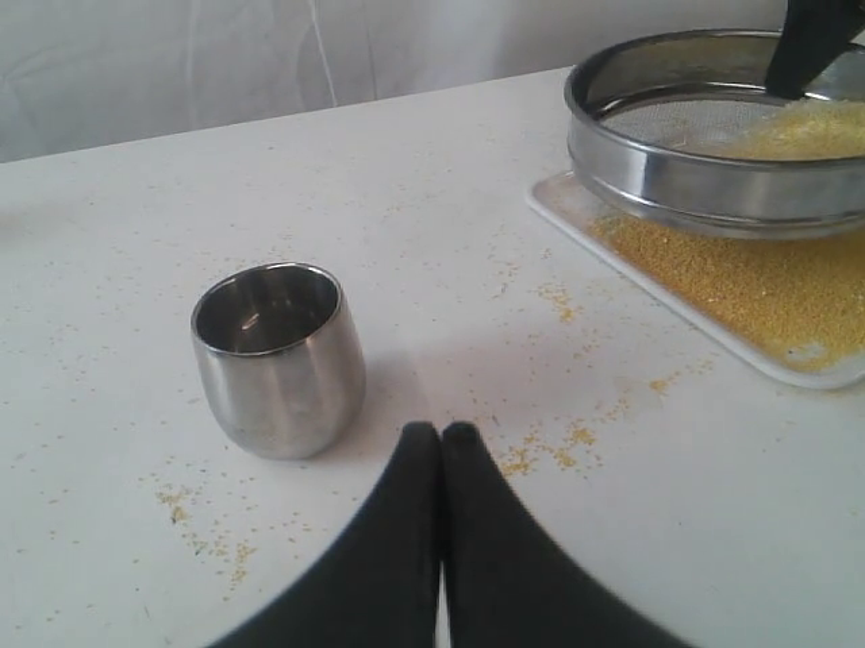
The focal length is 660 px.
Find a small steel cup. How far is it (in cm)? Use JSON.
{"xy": [275, 336], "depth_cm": 32.8}
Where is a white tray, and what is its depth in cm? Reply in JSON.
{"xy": [560, 199], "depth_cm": 50.2}
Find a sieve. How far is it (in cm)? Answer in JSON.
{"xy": [656, 100], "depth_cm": 51.6}
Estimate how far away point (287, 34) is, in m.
0.697
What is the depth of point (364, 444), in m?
0.317
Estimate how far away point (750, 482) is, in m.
0.287
